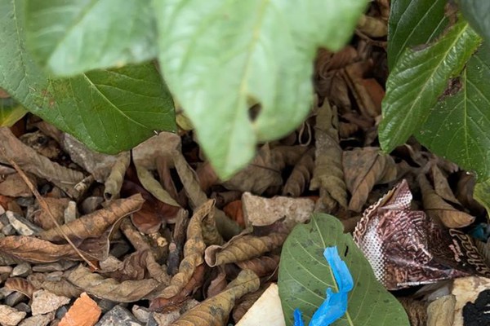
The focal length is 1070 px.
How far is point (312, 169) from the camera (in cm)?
95.2
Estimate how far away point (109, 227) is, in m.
0.88
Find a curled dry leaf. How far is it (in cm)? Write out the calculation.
Position in the image: (328, 161)
Edge pixels: (324, 102), (331, 210)
Size in the image = √((331 − 324)² + (210 − 102)²) = 108 px
Physical size ≈ 9.5 cm
Distance = focal length × physical size ÷ size in the image = 1070 × 9.5 ÷ 108 = 94.1 cm
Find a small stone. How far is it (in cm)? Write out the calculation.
Position in the image: (46, 302)
Edge pixels: (31, 305), (69, 299)
Size in the image = √((69 − 31)² + (305 − 299)²) = 38 px
Physical size ≈ 3.0 cm
Distance = focal length × physical size ÷ size in the image = 1070 × 3.0 ÷ 38 = 84.5 cm
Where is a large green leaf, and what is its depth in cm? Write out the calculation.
Position in the image: (423, 82)
Edge pixels: (380, 143), (467, 24)
Size in the image = √((467 − 380)² + (143 − 24)²) = 147 px
Physical size ≈ 9.5 cm
Distance = focal length × physical size ÷ size in the image = 1070 × 9.5 ÷ 147 = 69.1 cm
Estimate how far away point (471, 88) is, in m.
0.75
